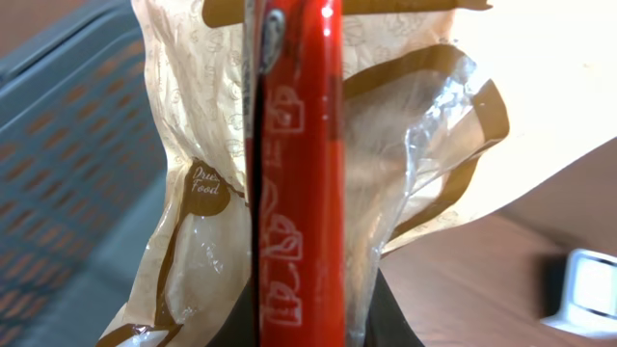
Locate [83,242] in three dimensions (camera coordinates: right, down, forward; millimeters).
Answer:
(-279, 83, 382)

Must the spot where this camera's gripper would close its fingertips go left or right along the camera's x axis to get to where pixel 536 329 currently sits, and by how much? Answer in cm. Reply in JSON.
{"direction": "right", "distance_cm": 37.9}

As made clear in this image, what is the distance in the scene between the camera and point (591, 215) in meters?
0.51

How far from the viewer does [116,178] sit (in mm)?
381

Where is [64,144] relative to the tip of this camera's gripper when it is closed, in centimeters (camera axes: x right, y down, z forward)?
(-22.8, -6.2, 19.4)

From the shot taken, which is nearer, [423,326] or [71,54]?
[71,54]

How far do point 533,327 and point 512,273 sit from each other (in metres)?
0.09

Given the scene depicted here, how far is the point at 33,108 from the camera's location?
9.77 inches

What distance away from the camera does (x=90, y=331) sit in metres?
0.38

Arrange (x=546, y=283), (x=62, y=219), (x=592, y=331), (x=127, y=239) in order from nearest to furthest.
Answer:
(x=62, y=219)
(x=127, y=239)
(x=592, y=331)
(x=546, y=283)

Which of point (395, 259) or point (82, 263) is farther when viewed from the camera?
point (395, 259)

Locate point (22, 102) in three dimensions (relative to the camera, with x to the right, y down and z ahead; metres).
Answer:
(-0.221, -0.055, 0.238)

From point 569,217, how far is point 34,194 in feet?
2.44

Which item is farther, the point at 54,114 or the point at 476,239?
the point at 476,239

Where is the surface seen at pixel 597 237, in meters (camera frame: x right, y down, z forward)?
(0.493, 0.108, 0.531)

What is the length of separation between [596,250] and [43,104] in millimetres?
813

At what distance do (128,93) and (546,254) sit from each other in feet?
2.35

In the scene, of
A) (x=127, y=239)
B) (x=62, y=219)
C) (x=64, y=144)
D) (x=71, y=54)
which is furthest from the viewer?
(x=127, y=239)

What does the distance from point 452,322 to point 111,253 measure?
0.52 m

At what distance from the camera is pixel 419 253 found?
1.747ft

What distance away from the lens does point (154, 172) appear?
44.7 centimetres

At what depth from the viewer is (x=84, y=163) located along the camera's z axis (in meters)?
0.32

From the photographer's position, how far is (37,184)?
0.936 ft

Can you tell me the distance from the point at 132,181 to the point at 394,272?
41.5 cm

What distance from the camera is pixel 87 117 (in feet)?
0.98

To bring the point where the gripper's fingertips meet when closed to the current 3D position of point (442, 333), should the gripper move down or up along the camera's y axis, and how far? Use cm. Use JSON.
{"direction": "down", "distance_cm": 21.4}

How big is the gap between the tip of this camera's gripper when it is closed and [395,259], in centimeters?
46.2
